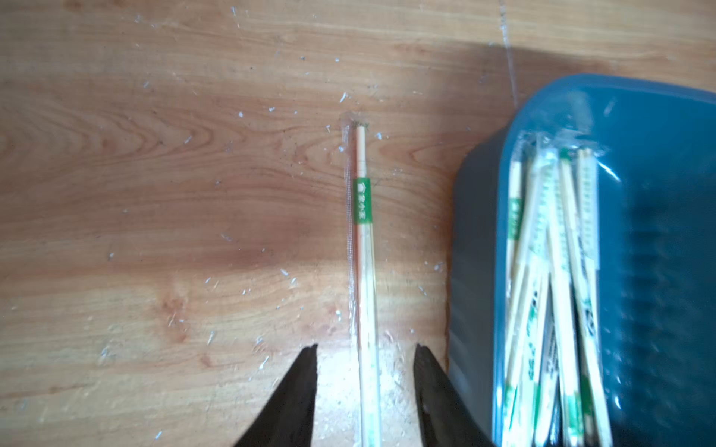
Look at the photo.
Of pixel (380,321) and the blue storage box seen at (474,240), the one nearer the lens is the blue storage box seen at (474,240).
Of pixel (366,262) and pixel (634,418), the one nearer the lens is pixel (366,262).
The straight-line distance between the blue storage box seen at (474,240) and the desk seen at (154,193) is 182 millimetres.
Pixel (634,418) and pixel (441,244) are 190 millimetres apart.
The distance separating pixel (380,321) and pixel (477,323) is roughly 62 millimetres.
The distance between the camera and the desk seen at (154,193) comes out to 144 millimetres.
